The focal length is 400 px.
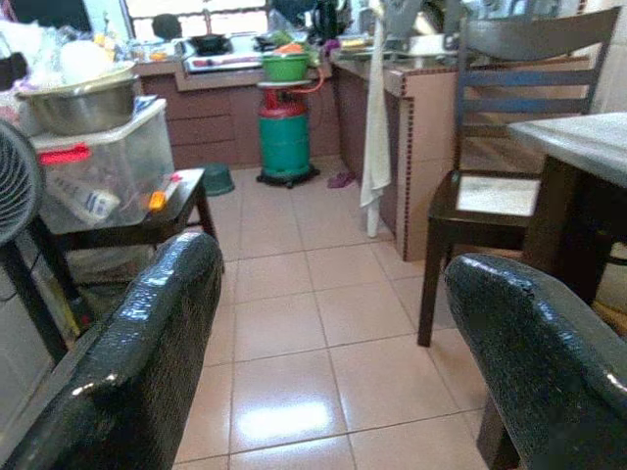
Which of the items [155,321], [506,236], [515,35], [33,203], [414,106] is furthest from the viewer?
[414,106]

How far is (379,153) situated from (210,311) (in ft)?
4.886

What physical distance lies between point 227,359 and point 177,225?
44.6 cm

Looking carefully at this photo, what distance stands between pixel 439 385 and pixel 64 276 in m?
1.029

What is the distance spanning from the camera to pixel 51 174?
936mm

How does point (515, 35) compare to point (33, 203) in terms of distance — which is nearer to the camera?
point (33, 203)

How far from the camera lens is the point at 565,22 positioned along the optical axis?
1.041 m

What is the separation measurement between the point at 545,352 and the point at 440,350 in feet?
3.967

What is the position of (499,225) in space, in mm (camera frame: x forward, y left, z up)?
(921, -418, 19)

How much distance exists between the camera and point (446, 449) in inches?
36.33

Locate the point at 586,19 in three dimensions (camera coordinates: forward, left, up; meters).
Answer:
(1.024, -0.690, 0.555)

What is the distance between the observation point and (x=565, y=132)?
0.512 m

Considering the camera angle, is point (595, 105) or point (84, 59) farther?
point (595, 105)

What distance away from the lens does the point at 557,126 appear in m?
0.539

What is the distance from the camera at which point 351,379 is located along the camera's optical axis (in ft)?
3.666

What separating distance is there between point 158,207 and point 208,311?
1.100 metres

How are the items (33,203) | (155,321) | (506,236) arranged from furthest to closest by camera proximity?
(506,236) > (33,203) > (155,321)

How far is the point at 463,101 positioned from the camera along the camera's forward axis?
1202mm

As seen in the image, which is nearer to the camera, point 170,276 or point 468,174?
point 170,276

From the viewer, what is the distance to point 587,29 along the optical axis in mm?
1035

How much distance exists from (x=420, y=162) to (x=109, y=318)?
4.532 feet

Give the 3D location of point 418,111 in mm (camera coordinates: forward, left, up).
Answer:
(1276, -322, 394)

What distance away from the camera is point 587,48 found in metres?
1.099
